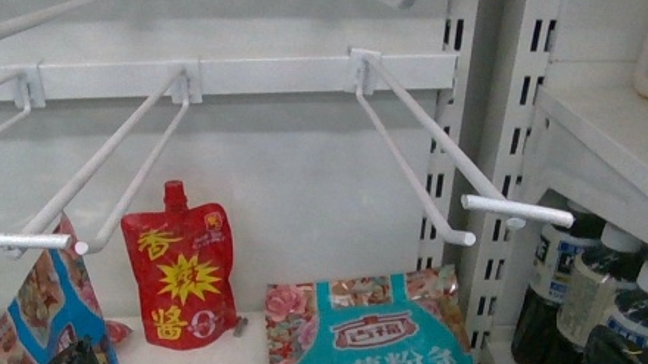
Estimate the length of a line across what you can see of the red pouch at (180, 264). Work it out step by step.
Actual size ≈ 9.1 cm
Edge pixels: (135, 275), (231, 253)
Size in the image = √((231 - 135)² + (275 - 253)²) = 98 px
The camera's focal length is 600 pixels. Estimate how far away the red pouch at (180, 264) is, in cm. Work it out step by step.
Depth = focal length · actual size / size in the image = 600 · 9.1 / 98 = 55.7 cm
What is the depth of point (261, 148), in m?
0.550
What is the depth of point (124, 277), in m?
0.609
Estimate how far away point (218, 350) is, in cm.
59.1
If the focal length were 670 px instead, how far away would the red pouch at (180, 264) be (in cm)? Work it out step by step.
Depth = focal length · actual size / size in the image = 670 · 9.1 / 98 = 62.2 cm
